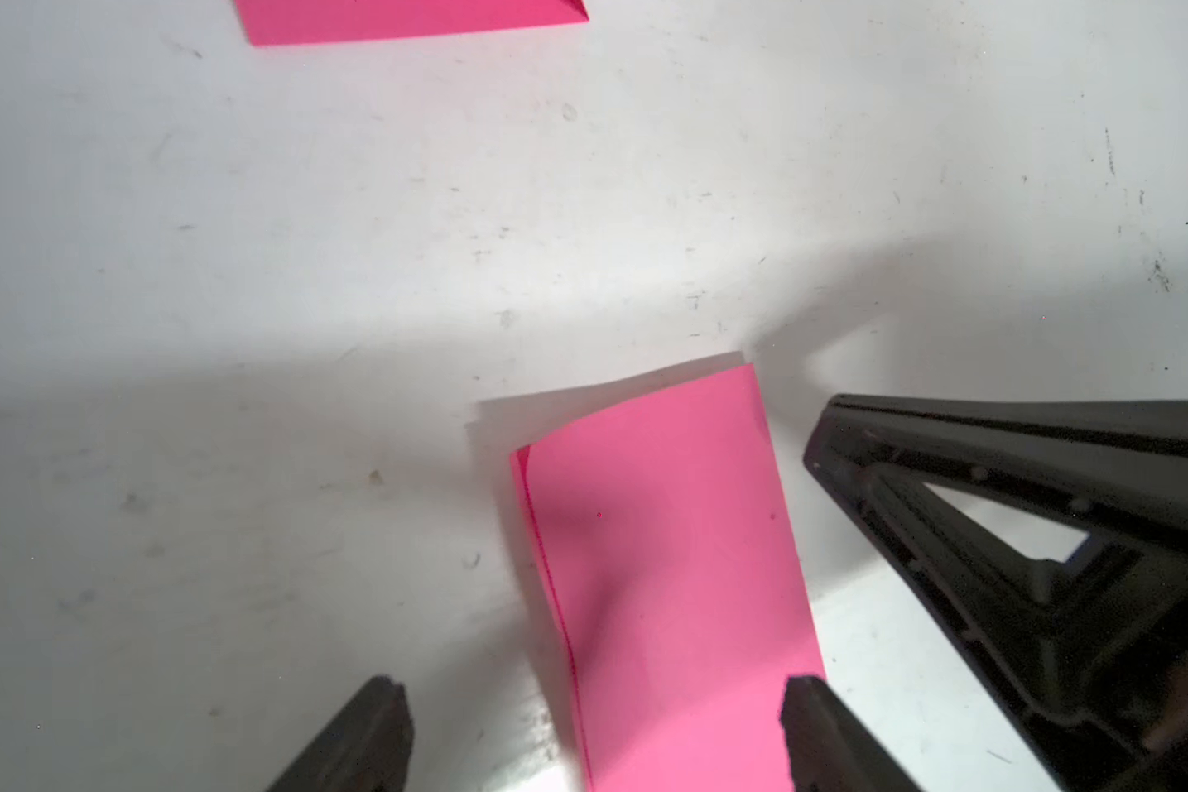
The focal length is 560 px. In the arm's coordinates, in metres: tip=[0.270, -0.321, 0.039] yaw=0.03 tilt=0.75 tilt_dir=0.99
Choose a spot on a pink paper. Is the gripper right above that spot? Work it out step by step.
Pink paper: at (649, 490)
Going straight down, the gripper lands at: (535, 649)
Offset right in the image ≈ 0.028 m
Offset up in the image ≈ 0.031 m
Image right, in the arm's axes = (cos(yaw), sin(yaw)) = (cos(0.03), sin(0.03)) = (1.000, 0.030)
Image up, in the arm's axes = (-sin(yaw), cos(yaw)) = (-0.030, 1.000)
Move = offset right × image right + offset up × image up = 0.028 × (1.000, 0.030) + 0.031 × (-0.030, 1.000) = (0.027, 0.032) m
Target = tip + move = (0.270, -0.321) + (0.027, 0.032) = (0.297, -0.289) m
Distance to move = √(0.027² + 0.032²) = 0.042 m
Lined up (within 0.02 m)? 0.042 ≥ 0.02, so no
